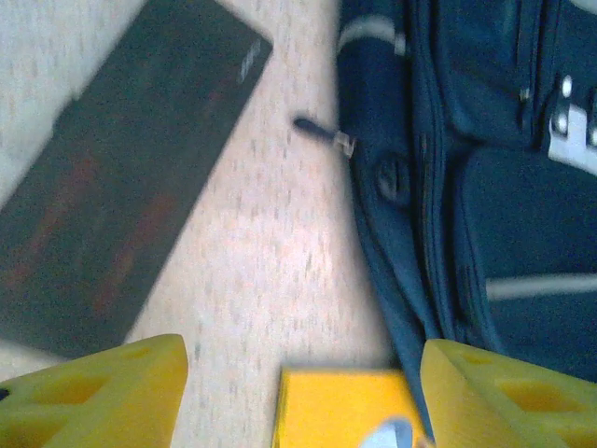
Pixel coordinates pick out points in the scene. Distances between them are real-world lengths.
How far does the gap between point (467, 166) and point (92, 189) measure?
0.720ft

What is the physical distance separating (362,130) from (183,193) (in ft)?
0.406

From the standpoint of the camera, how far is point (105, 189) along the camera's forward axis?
0.161 m

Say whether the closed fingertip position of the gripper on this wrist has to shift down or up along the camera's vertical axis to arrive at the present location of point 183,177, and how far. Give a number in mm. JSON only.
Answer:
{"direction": "up", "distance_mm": 57}

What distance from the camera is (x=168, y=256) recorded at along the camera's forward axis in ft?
0.577

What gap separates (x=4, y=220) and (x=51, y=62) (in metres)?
0.087

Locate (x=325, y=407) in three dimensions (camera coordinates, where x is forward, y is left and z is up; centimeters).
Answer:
(21.8, -1.6, -11.1)

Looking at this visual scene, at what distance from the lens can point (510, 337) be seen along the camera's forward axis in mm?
227

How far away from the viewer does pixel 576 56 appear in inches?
12.80

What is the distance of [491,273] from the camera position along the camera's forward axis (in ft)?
0.755

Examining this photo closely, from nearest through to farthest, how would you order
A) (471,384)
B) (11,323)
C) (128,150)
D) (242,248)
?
(471,384)
(11,323)
(128,150)
(242,248)

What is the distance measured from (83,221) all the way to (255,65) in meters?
0.121

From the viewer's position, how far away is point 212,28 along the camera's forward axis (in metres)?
0.193

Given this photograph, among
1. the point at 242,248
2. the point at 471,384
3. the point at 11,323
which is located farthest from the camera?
the point at 242,248

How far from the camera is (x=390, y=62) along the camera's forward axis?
0.246 m

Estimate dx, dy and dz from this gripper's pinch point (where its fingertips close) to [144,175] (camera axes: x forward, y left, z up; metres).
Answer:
(0.077, 0.074, 0.057)

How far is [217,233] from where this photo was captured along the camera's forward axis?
21.0 centimetres

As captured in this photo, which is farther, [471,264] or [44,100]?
[471,264]

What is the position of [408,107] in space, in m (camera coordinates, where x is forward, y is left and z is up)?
(0.252, -0.076, 0.080)

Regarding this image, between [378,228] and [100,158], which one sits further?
[378,228]

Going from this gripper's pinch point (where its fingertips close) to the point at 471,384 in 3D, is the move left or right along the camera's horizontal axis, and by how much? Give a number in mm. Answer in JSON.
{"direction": "right", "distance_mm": 31}

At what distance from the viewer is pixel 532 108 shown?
0.974 feet

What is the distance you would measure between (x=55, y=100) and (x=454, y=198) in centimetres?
23.2

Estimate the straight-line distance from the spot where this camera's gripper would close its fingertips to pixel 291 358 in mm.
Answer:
140

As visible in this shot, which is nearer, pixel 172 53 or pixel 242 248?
pixel 172 53

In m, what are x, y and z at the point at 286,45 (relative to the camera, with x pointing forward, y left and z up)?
(0.246, 0.008, 0.121)

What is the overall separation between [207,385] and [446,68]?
0.252 m
